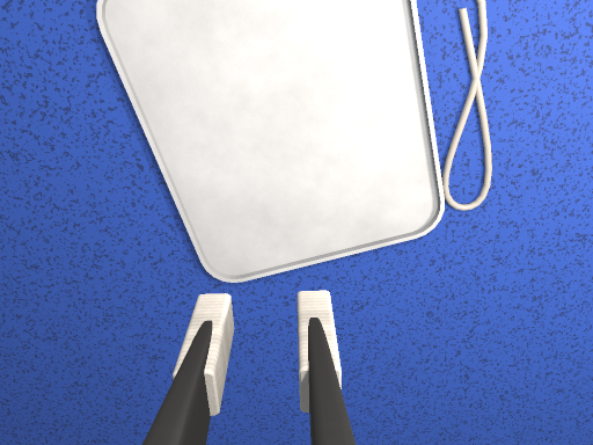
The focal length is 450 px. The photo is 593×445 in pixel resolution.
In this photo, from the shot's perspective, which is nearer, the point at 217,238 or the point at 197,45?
the point at 197,45

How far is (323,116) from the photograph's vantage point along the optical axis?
1.356 ft

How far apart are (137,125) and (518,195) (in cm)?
38.1

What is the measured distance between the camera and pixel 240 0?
370 mm

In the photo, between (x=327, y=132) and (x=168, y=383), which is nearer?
(x=327, y=132)

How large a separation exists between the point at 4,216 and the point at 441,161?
44.1 centimetres

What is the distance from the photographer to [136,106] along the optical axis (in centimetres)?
39.7

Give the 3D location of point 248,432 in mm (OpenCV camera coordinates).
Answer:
(-64, 281, 598)

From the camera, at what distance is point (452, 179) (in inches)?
17.57

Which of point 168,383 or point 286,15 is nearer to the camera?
point 286,15

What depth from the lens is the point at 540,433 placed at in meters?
0.61

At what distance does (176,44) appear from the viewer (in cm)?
38.3

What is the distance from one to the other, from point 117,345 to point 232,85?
0.34 metres

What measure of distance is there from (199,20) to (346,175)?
0.19 meters

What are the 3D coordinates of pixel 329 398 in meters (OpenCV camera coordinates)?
(0.007, 0.035, 0.090)

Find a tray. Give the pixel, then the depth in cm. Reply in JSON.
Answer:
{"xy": [283, 124], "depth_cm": 41.6}

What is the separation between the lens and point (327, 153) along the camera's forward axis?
42.9cm

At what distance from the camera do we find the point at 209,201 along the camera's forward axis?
447mm
